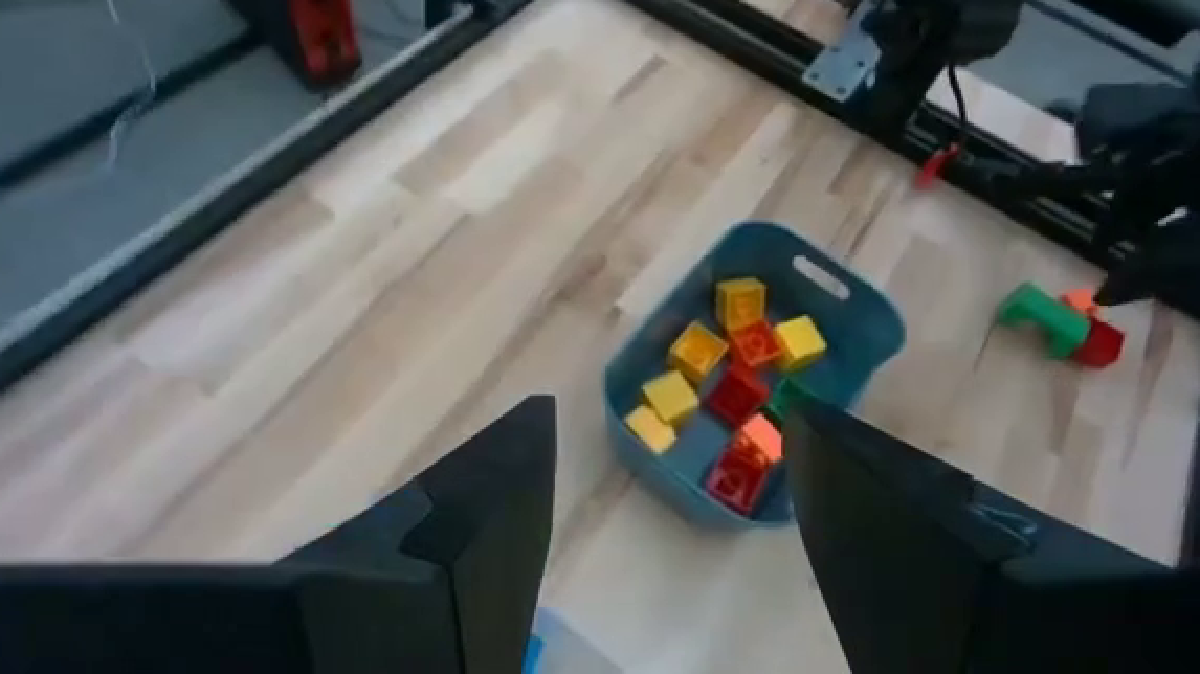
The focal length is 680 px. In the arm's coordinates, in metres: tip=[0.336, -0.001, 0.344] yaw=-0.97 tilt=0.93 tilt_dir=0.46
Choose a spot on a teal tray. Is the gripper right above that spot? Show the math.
Teal tray: at (754, 371)
Spot straight below the gripper: (520, 650)
Offset right in the picture ≈ 0.158 m
Offset up in the picture ≈ 0.186 m
Picture right, in the arm's axes = (cos(yaw), sin(yaw)) = (cos(-0.97), sin(-0.97)) = (0.565, -0.825)
Picture up, in the arm's axes = (-sin(yaw), cos(yaw)) = (0.825, 0.565)
Move = offset right * picture right + offset up * picture up = 0.158 * (0.565, -0.825) + 0.186 * (0.825, 0.565) = (0.243, -0.025) m
New position = tip + move = (0.336, -0.001) + (0.243, -0.025) = (0.579, -0.026) m
Distance to move = sqrt(0.243^2 + (-0.025)^2) = 0.244 m
Lined up (within 0.02 m)? 0.244 >= 0.02, so no
